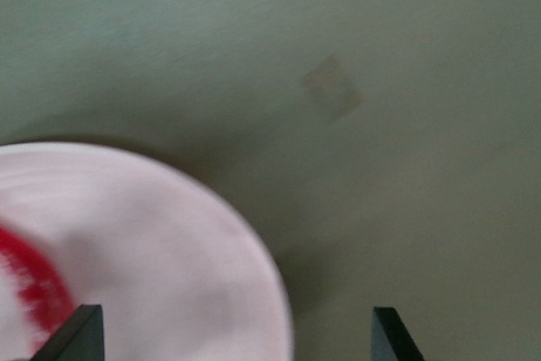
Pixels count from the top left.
[request] How far should the hand move laterally to line up with the pink plate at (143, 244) (metres)?
[reply] left by 0.047 meters
[request] How far in front of the end effector tip, along its axis, is the pink plate (metres)?
[reply] ~0.043 meters
[request] Based on the hand-eye camera, up or down to aim at the pink plate?
[reply] up
